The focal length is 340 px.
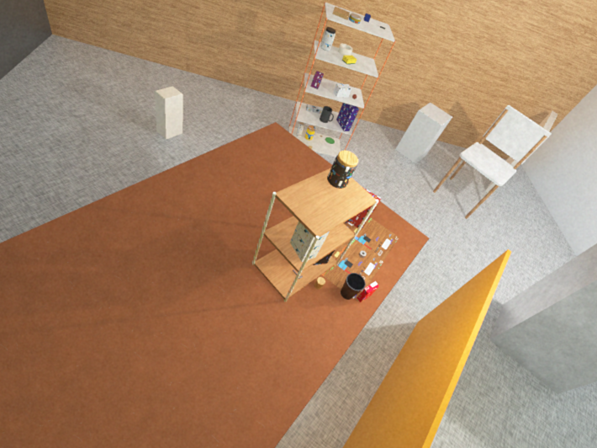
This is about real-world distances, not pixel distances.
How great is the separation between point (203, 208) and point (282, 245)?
1.665ft

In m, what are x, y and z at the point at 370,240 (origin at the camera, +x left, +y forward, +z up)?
(-0.374, 1.760, -0.086)

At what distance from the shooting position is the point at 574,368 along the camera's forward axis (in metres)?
2.030

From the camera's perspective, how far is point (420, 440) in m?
1.006

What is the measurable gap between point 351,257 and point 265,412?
79.2cm

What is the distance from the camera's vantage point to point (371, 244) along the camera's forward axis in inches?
68.59

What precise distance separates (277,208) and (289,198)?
1.865ft

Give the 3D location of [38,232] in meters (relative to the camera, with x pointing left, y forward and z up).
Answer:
(0.973, 1.323, -0.032)

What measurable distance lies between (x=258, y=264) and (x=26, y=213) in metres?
1.527

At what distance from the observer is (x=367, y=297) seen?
1.509 meters

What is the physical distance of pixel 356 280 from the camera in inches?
58.26

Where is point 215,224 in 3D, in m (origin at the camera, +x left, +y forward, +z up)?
(0.371, 1.564, -0.004)

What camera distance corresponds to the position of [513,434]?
1938 millimetres

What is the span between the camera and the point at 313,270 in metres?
1.526

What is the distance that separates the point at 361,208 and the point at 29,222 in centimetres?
191.8

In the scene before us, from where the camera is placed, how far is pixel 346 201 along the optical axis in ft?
4.047

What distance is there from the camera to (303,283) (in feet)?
4.820

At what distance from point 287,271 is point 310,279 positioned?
0.344 ft
